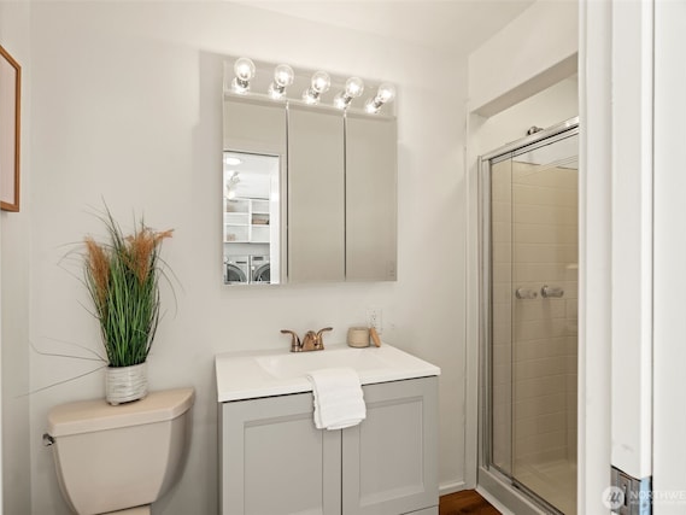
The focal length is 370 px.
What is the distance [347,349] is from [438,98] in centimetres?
146

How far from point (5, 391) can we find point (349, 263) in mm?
1409

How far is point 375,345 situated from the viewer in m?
1.84

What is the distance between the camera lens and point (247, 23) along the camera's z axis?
1.71m

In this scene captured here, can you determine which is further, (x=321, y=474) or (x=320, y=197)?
(x=320, y=197)

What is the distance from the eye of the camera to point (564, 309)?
6.32 feet

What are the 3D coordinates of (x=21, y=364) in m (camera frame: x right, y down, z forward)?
(-1.19, 0.40, 1.32)

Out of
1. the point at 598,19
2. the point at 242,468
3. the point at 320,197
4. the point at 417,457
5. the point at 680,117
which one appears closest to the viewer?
the point at 680,117

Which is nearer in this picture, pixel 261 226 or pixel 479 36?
pixel 261 226

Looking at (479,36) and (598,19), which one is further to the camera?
(479,36)

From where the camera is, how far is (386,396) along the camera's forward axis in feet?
4.67

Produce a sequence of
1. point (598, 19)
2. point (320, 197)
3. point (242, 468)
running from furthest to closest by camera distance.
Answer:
point (320, 197), point (242, 468), point (598, 19)

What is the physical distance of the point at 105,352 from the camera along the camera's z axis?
147 cm

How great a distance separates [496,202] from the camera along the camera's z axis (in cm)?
211

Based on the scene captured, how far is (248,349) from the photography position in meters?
1.70

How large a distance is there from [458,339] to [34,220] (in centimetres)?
210

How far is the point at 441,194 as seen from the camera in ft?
6.95

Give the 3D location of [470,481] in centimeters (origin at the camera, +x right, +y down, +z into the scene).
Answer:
(71, 126, 212)

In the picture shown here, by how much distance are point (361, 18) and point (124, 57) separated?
110cm

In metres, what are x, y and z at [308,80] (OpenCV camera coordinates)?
(-0.17, -0.85, 1.79)

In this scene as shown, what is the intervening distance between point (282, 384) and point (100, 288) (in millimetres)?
769

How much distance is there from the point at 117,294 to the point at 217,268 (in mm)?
423

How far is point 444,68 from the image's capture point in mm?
2134
